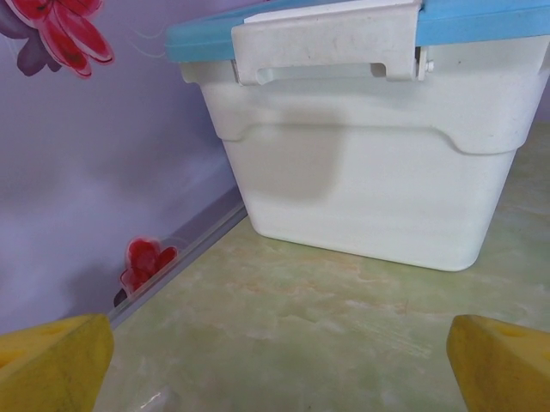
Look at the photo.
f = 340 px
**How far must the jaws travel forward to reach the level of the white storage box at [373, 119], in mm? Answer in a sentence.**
Looking down the gripper's axis, the fingertips are behind the white storage box at [373, 119] by 125mm.

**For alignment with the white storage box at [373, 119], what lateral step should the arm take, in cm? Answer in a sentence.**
I need to move sideways to line up with the white storage box at [373, 119], and the move is 5.3cm right.

